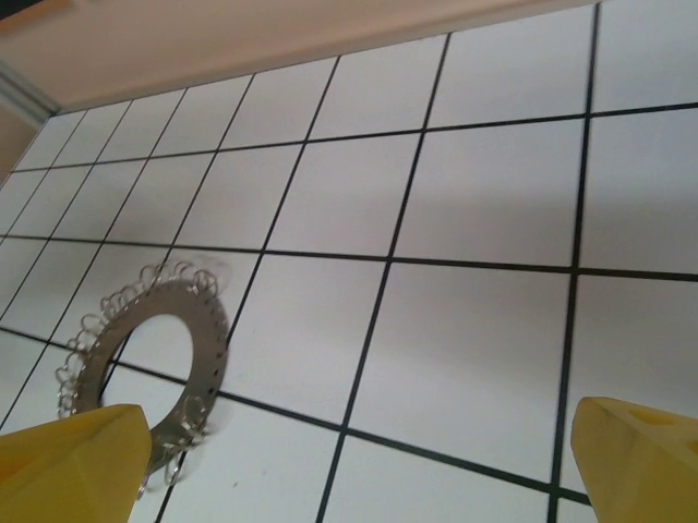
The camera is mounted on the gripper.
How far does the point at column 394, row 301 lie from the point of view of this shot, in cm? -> Approximately 24.6 centimetres.
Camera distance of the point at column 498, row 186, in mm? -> Approximately 251 millimetres.
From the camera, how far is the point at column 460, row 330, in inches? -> Approximately 8.7 inches.
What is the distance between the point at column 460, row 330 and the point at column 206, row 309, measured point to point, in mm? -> Approximately 180 millimetres.
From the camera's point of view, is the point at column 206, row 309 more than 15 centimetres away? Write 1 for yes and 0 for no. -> 1
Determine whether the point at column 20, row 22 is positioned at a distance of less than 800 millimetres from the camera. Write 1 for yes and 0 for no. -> 1
